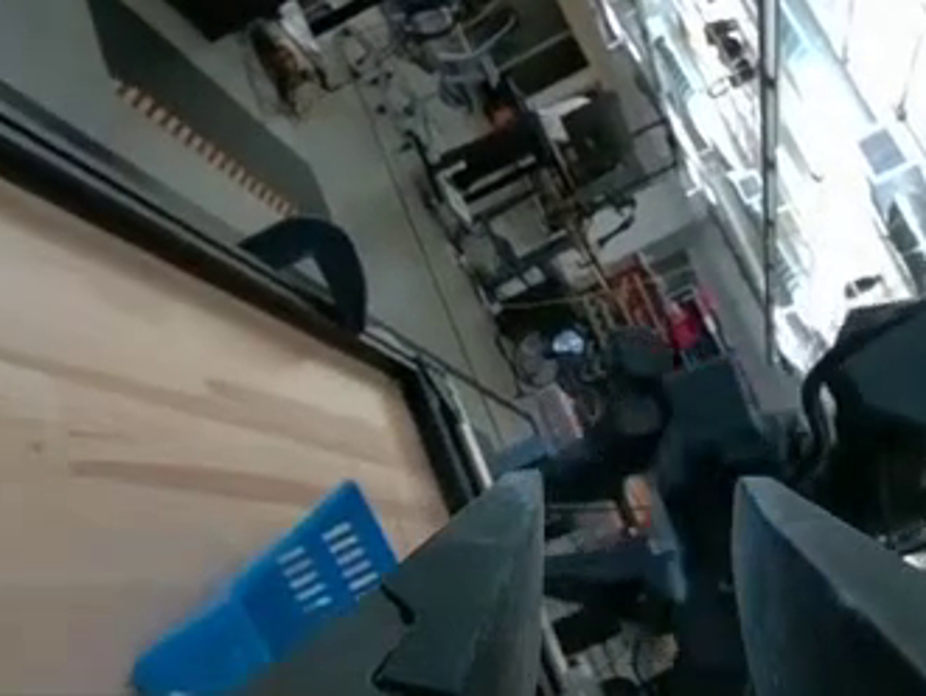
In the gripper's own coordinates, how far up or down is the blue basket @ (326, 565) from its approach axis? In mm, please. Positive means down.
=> 178
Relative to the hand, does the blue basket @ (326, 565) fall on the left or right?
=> left
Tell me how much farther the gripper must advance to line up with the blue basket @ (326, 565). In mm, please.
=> 273
